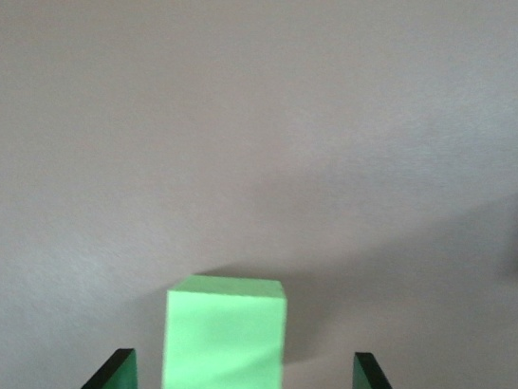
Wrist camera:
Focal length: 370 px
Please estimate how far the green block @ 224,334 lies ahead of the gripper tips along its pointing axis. Approx. 0.023 m
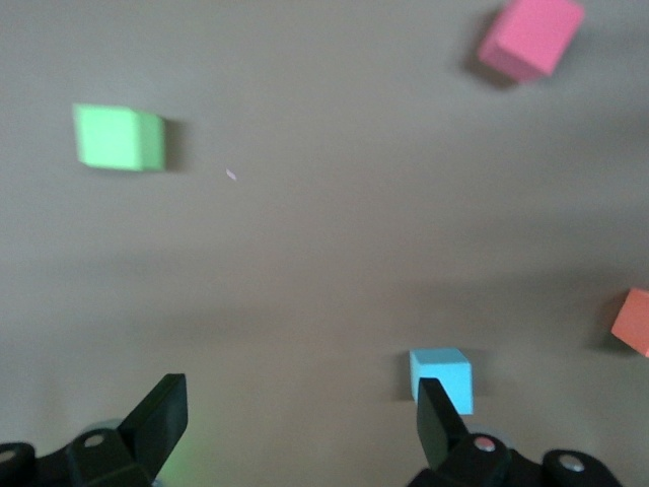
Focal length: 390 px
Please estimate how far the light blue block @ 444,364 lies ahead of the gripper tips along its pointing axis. Approx. 0.278 m
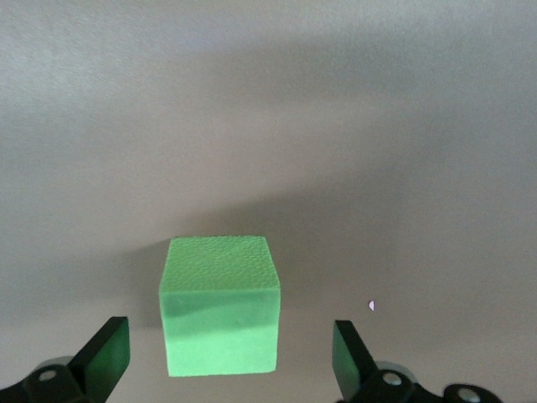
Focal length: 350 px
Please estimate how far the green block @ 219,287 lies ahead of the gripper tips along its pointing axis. Approx. 0.012 m
